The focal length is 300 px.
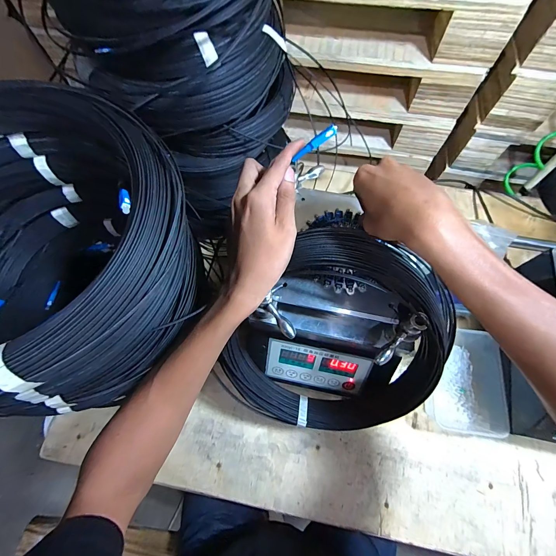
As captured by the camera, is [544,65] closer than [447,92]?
Yes

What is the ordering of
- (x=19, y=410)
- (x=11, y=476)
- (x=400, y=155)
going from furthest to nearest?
(x=11, y=476) > (x=400, y=155) > (x=19, y=410)

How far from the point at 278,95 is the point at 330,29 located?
11.16 inches

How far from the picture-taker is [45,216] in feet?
1.45

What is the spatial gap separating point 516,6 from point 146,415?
83.8cm

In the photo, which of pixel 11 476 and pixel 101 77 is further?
pixel 11 476

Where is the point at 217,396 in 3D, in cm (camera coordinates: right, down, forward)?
(-11.7, 22.8, 56.9)

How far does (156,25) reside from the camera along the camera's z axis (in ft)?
1.15

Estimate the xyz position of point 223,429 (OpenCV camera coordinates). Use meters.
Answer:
(-0.101, 0.281, 0.549)

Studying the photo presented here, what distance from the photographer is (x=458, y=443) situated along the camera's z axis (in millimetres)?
536

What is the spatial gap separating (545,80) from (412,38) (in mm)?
277

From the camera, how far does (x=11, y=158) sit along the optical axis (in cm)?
35.8

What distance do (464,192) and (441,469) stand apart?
62.2cm

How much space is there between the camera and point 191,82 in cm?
41.1

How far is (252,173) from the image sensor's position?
310mm

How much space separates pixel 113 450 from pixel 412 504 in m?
0.50

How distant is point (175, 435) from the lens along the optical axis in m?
0.33

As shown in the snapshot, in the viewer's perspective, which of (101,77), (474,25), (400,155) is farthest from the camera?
(400,155)

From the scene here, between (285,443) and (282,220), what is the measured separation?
0.43 metres

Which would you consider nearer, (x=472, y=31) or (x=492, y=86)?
(x=472, y=31)

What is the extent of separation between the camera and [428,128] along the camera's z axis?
75.3cm

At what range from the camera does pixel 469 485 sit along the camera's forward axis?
51.7 cm

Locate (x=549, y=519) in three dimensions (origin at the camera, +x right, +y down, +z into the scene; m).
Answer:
(0.454, 0.405, 0.495)
